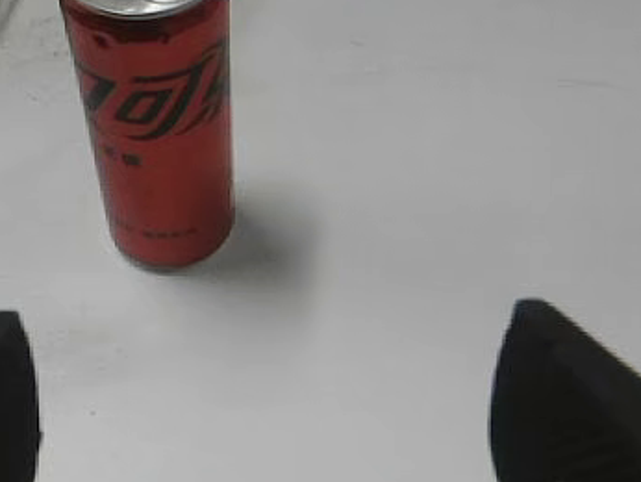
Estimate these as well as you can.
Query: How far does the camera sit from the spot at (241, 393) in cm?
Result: 34.0
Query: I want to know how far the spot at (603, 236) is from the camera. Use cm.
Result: 39.3
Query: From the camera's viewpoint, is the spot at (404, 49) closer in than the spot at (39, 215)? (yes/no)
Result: No.
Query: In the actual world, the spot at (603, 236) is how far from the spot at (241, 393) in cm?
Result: 16.9
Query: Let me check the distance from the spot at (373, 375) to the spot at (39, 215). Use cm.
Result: 15.8
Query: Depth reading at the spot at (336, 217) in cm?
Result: 39.3
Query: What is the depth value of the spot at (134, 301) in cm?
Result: 36.2
